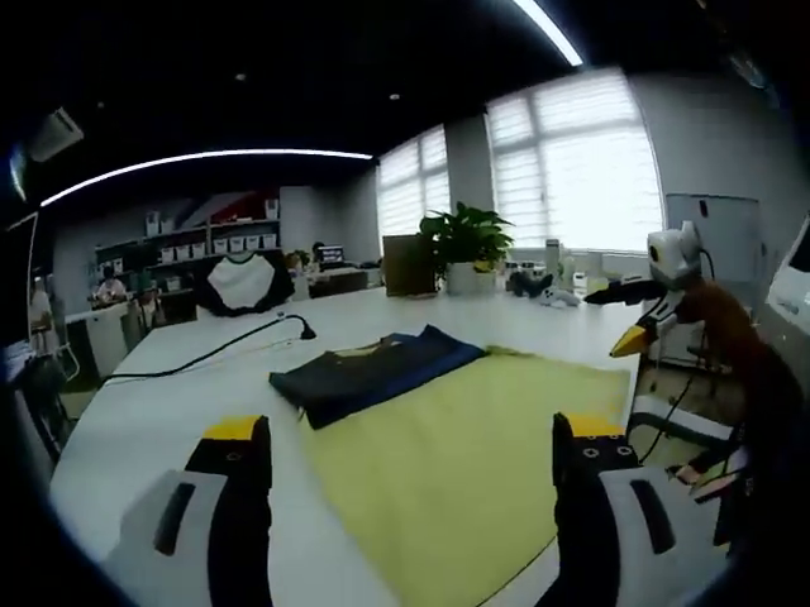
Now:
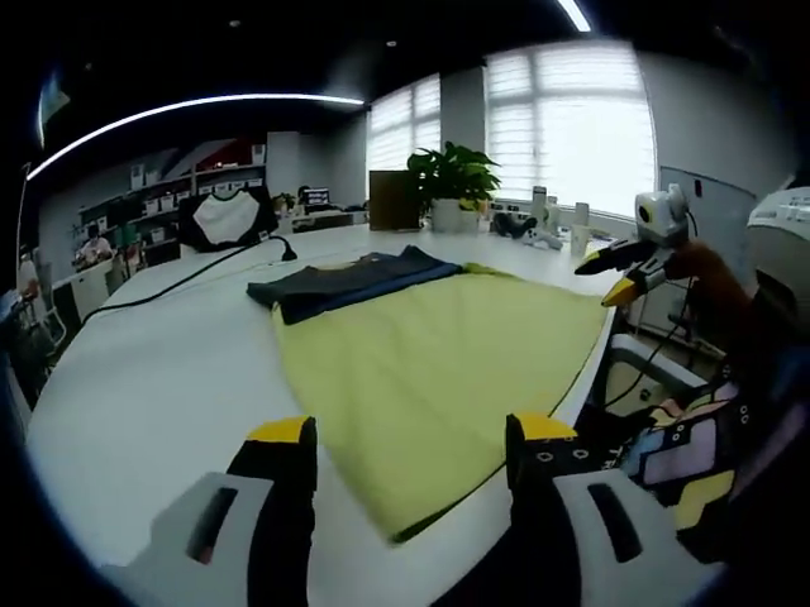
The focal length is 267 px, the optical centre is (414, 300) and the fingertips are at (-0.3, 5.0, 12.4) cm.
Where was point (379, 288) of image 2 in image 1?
[402, 384]
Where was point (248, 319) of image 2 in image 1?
[272, 412]
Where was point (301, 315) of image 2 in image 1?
[328, 418]
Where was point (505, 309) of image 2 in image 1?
[528, 401]
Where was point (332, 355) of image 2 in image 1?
[363, 469]
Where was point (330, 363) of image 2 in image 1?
[362, 478]
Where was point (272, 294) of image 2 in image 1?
[297, 393]
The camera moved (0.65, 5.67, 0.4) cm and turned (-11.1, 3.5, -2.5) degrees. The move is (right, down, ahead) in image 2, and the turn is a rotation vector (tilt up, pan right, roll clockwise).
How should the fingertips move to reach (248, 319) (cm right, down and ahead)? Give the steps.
Same point in image 1: (272, 412)
Lens distortion: too large to triangulate
Depth: about 26.9 cm
Right of the camera: about -19.5 cm
Down from the camera: about 2.3 cm
Offset = (right, down, depth) - fingertips = (-19.5, 2.3, 26.9) - (-0.3, 5.0, 12.4) = (-19.2, -2.7, 14.5) cm
Between the fingers? no
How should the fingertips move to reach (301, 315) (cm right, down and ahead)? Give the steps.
Same point in image 1: (328, 418)
Lens distortion: too large to triangulate
Depth: about 27.0 cm
Right of the camera: about -12.2 cm
Down from the camera: about 1.7 cm
Offset = (right, down, depth) - fingertips = (-12.2, 1.7, 27.0) - (-0.3, 5.0, 12.4) = (-11.9, -3.3, 14.6) cm
Between the fingers? no
